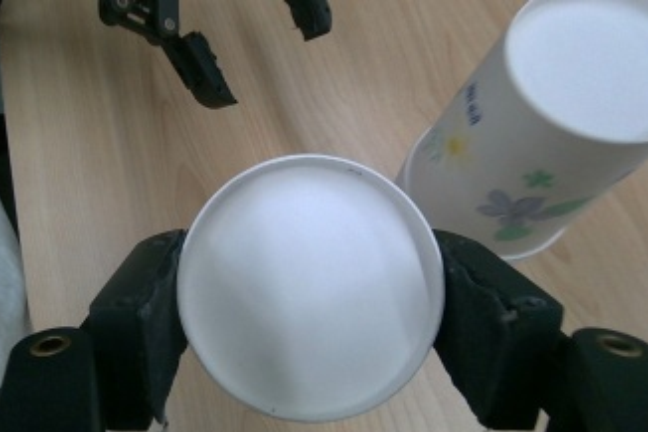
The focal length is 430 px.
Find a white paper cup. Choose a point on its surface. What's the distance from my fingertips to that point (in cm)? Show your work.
Where the fingertips would meet: at (303, 271), depth ≈ 11.2 cm
White paper cup: at (569, 104), depth ≈ 11.9 cm
Forward = object depth − fingertip depth = 11.9 − 11.2 = 0.7 cm
Right of the fingertips ≈ 7.5 cm
Down from the fingertips ≈ -4.6 cm
Distance = √(forward² + right² + down²) = √(0.7² + 7.5² + (-4.6)²) = 8.8 cm
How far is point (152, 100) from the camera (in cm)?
33.7
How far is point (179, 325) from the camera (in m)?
0.089
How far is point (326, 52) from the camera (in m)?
0.338
